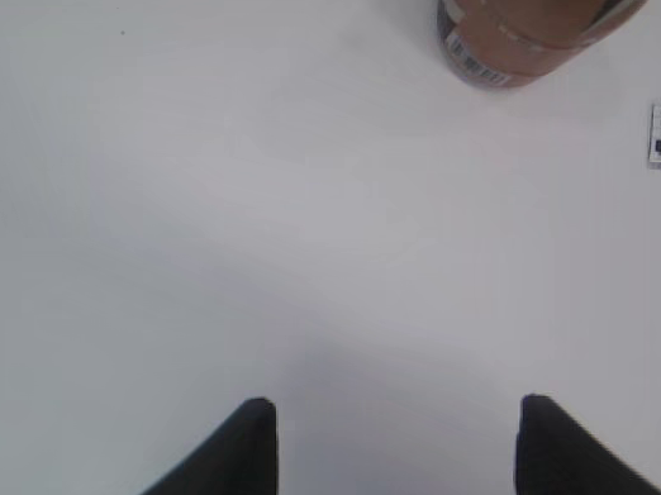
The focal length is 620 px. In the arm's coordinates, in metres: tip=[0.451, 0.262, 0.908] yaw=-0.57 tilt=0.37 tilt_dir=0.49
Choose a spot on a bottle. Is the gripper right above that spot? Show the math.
Bottle: at (503, 39)
Where the gripper would land: (330, 335)
Offset right in the image ≈ 0.054 m
Offset up in the image ≈ 0.109 m
Image right, in the arm's axes = (cos(yaw), sin(yaw)) = (cos(-0.57), sin(-0.57)) = (0.842, -0.540)
Image up, in the arm's axes = (-sin(yaw), cos(yaw)) = (0.540, 0.842)
Move = offset right * image right + offset up * image up = 0.054 * (0.842, -0.540) + 0.109 * (0.540, 0.842) = (0.104, 0.063) m
Goal = tip + move = (0.451, 0.262) + (0.104, 0.063) = (0.555, 0.325) m
Length of the move = sqrt(0.104^2 + 0.063^2) = 0.122 m
Lined up (within 0.02 m)? 0.122 >= 0.02, so no
